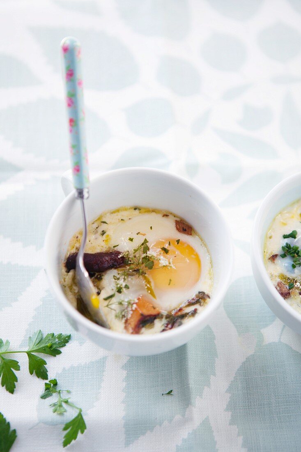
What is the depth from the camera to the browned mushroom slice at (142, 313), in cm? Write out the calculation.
Edges: (152, 302), (128, 333)
Actual span across the view ≈ 2.5 cm
Span in pixels = √((152 - 128)² + (333 - 302)²) = 39 px
Focal length ≈ 630 px
Depth = focal length · actual span / span in pixels = 630 · 2.5 / 39 = 40.4 cm
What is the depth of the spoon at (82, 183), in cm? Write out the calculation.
Edges: (64, 39), (93, 321)
Actual span across the view ≈ 16.1 cm
Span in pixels = √((93 - 64)² + (321 - 39)²) = 283 px
Depth = focal length · actual span / span in pixels = 630 · 16.1 / 283 = 35.8 cm
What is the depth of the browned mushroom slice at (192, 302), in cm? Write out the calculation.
Edges: (174, 315), (205, 292)
Actual span across the view ≈ 2.5 cm
Span in pixels = √((205 - 174)² + (315 - 292)²) = 39 px
Depth = focal length · actual span / span in pixels = 630 · 2.5 / 39 = 40.4 cm
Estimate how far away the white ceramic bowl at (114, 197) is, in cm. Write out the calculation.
Edges: (44, 262), (233, 262)
Actual span across the view ≈ 12.3 cm
Span in pixels = 233 - 44 = 189 px
Depth = focal length · actual span / span in pixels = 630 · 12.3 / 189 = 41.0 cm
